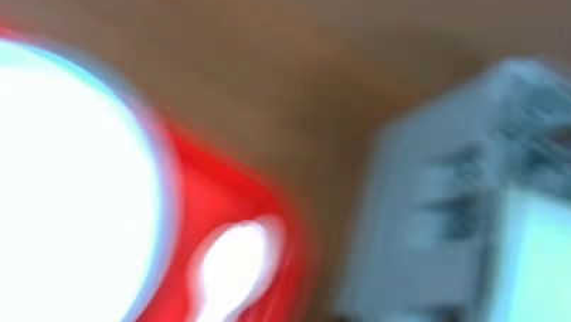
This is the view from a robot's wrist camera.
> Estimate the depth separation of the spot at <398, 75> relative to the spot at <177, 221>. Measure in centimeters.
12.2
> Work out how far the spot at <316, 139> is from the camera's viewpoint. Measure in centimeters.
33.9
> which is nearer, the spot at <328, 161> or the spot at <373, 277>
spot at <373, 277>
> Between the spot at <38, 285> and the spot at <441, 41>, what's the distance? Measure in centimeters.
30.7
